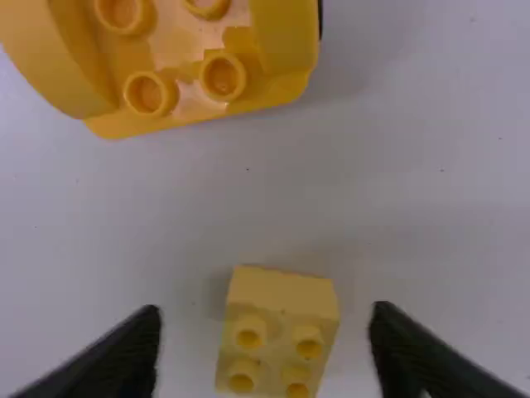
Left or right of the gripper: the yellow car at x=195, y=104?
Left.
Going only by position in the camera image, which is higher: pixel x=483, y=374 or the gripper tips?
The gripper tips.
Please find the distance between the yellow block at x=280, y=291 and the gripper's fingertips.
0.4 in.
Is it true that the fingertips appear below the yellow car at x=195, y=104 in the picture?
Yes.
